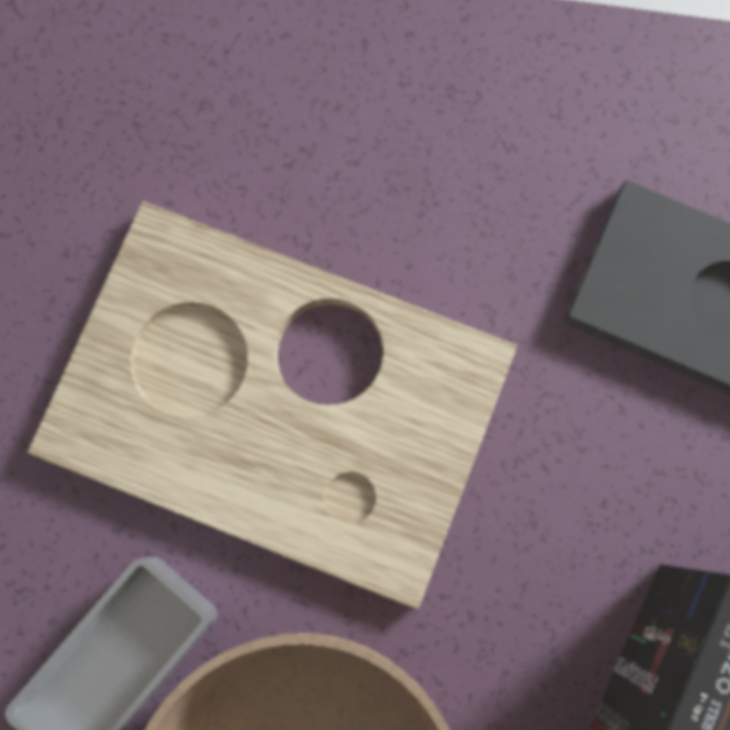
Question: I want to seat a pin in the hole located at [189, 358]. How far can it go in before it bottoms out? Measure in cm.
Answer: about 0.6 centimetres

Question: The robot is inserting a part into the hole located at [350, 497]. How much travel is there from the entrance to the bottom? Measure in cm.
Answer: about 0.5 centimetres

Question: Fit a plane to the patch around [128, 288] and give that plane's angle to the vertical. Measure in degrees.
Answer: about 90°

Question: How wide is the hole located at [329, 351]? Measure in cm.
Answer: about 5.0 centimetres

